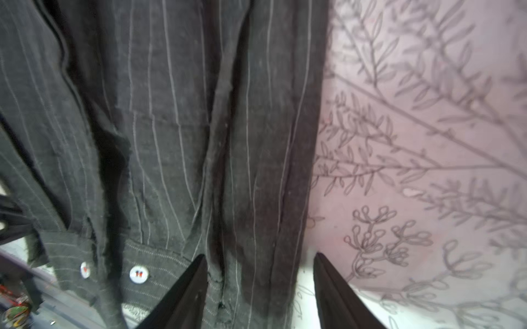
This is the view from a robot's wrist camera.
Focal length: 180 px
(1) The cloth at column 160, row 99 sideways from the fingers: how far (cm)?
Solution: Left: 4.4 cm
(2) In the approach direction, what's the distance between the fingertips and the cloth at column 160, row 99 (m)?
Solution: 0.024 m
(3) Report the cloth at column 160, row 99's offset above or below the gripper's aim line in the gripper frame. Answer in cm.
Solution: Up: 7.3 cm
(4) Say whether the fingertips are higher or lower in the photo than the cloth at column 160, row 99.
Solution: Lower
